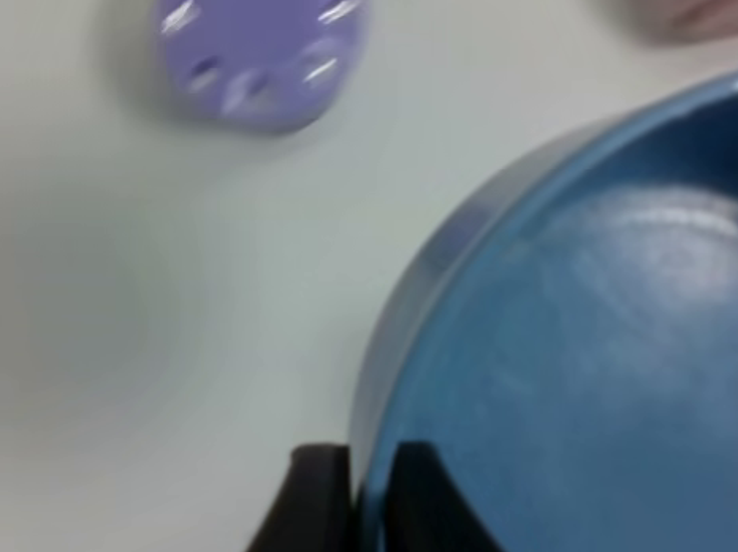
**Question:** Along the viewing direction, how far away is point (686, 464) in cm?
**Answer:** 16.5

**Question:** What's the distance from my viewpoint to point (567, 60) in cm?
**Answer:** 39.3

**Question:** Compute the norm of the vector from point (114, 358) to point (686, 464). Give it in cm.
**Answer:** 26.8

